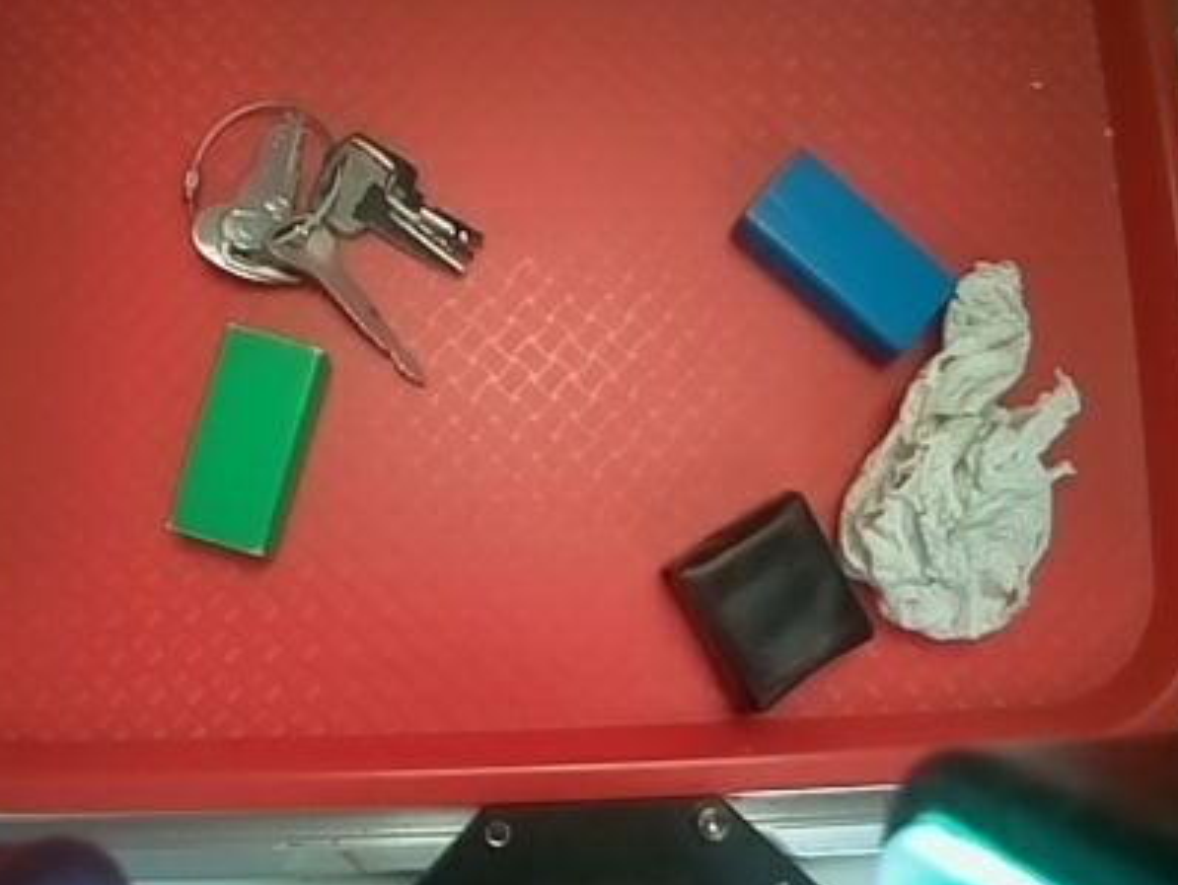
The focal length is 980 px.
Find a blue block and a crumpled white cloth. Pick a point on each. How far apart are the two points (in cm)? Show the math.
Blue block: at (842, 256), depth ≈ 30.1 cm
Crumpled white cloth: at (960, 466), depth ≈ 30.1 cm
Gap across the image ≈ 7.5 cm
Depth gap = 30.1 − 30.1 = 0.0 cm
Total distance = √(gap across the image² + depth gap²) = √(7.5² + 0.0²) = 7.5 cm
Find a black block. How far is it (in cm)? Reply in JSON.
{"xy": [765, 599], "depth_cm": 28.8}
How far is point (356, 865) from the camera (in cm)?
30.4
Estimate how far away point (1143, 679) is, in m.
0.30
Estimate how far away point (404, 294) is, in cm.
30.8
